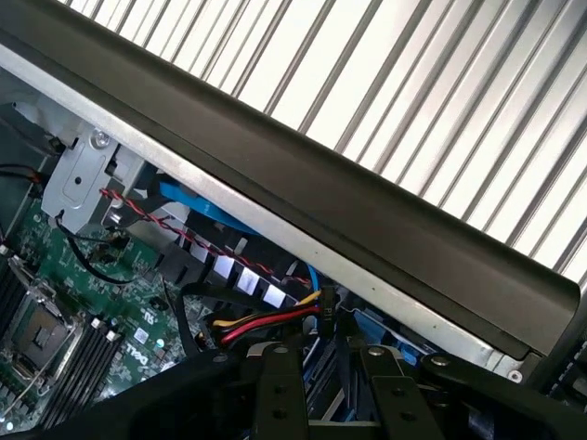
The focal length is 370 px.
I need the depth offset of the point at (132, 19) relative to the point at (442, 335), please. Measure in mm. No need to be exact.

approx. 248 millimetres

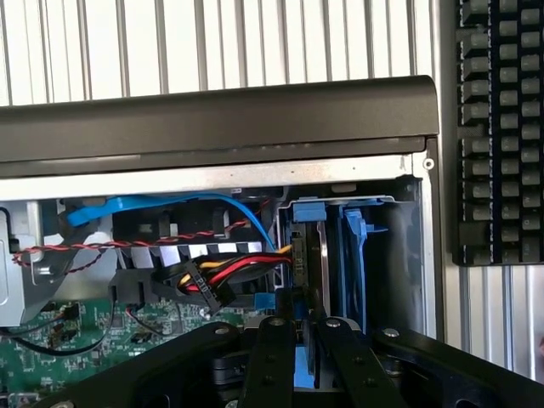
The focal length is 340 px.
I need the depth offset of the point at (76, 144) relative to the point at (224, 341), please. Measure in mm. No need to be exact.

approx. 62 millimetres

